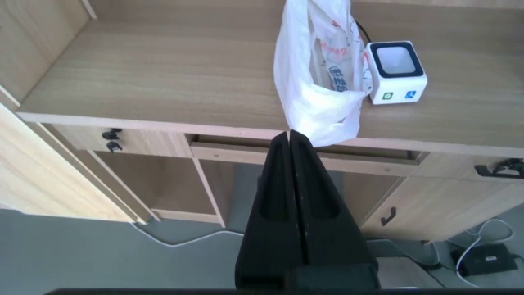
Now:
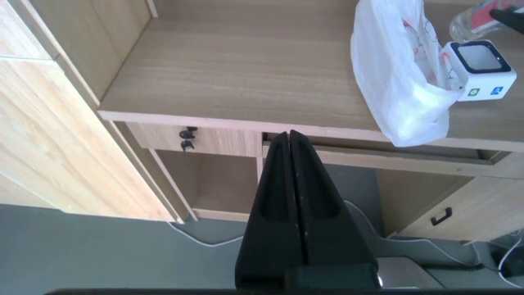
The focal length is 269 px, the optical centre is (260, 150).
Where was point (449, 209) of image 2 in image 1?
[393, 209]
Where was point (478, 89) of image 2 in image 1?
[391, 93]
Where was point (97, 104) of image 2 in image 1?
[18, 106]
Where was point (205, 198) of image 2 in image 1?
[164, 199]
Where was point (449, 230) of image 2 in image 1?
[403, 230]
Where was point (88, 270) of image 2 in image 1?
[48, 271]
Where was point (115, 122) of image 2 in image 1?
[42, 124]
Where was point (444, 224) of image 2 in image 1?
[395, 224]
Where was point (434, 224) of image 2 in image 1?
[383, 224]
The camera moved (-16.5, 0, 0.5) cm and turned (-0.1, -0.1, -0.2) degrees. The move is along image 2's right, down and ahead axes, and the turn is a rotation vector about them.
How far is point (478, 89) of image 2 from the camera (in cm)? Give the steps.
In image 1: (391, 93)
Lens distortion: small
Without the rotation = (391, 93) rotated by (0.1, 0.1, 0.2) degrees = (392, 93)
Parallax in x = 392 − 478 = -86 px
Pixels from centre = 392 − 260 = 132 px
Depth = (focal length × move right − pixels from centre × move ahead) ÷ parallax = (269 × (-16.5) − 132 × 0.5) ÷ (-86) = (-4438.5 − 66) ÷ (-86) = -4504.5 ÷ (-86) = 52.4 cm
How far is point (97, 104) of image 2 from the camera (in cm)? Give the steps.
In image 1: (18, 106)
Lens distortion: small
Without the rotation = (18, 106) rotated by (0.1, 0.1, 0.2) degrees = (19, 105)
Parallax in x = 19 − 97 = -78 px
Pixels from centre = 19 − 260 = -241 px
Depth = (focal length × move right − pixels from centre × move ahead) ÷ parallax = (269 × (-16.5) − (-241) × 0.5) ÷ (-78) = (-4438.5 − (-120.5)) ÷ (-78) = -4318 ÷ (-78) = 55.4 cm
